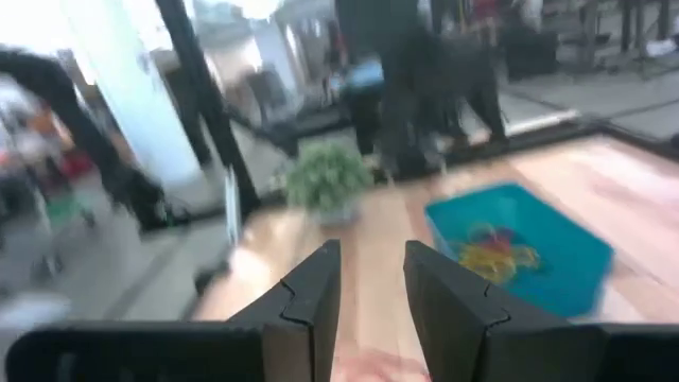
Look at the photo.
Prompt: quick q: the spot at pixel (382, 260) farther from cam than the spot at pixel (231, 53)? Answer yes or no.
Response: No.

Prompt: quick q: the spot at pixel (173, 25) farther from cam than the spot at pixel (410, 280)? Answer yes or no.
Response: Yes.

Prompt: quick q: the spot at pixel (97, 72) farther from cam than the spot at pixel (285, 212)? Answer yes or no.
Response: Yes.

